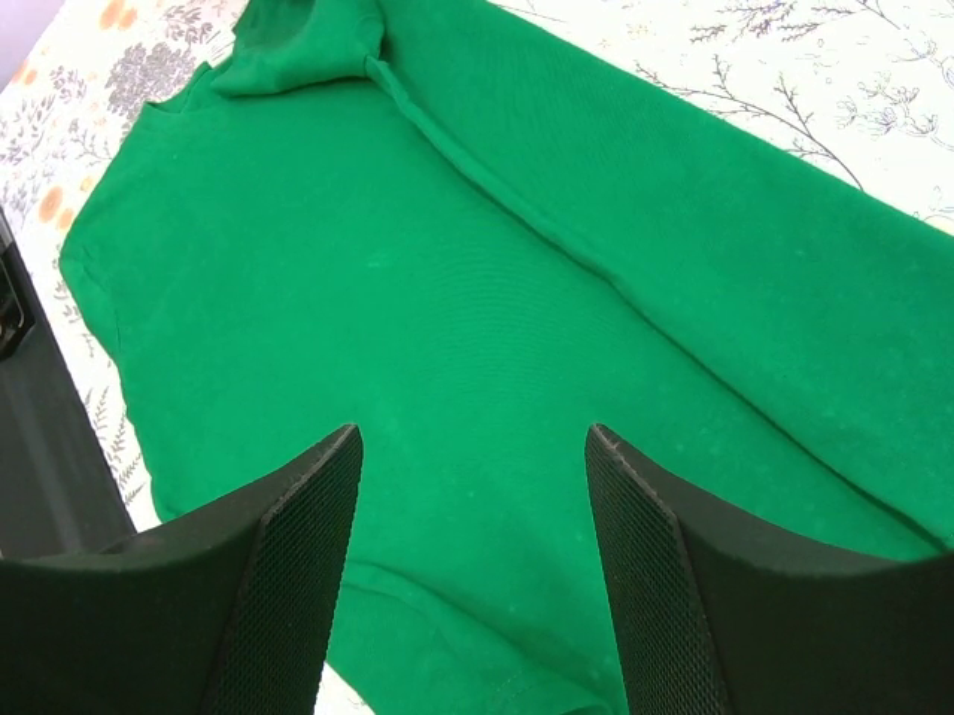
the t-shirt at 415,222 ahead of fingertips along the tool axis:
19.8 cm
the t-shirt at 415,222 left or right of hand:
left
